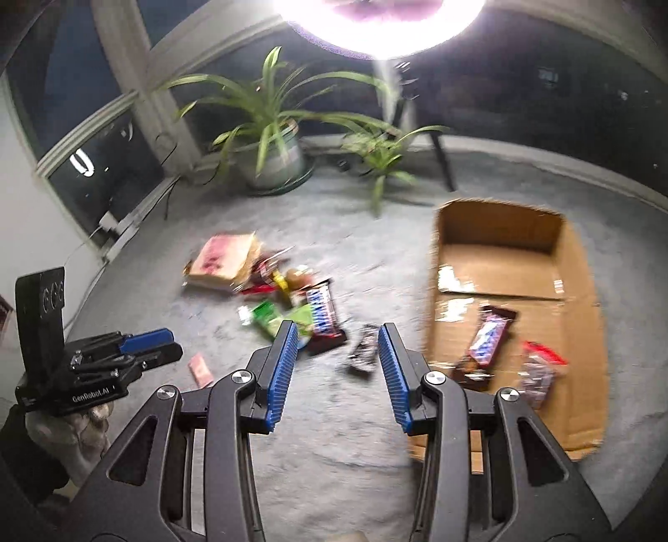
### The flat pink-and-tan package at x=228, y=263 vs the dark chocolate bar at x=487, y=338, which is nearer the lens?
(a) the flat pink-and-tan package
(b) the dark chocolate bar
b

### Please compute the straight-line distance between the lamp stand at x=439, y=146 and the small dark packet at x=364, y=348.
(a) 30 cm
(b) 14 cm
a

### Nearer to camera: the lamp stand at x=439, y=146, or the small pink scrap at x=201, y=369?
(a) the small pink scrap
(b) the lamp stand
a

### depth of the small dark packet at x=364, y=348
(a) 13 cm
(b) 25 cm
b

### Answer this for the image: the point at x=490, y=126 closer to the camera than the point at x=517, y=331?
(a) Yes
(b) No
b

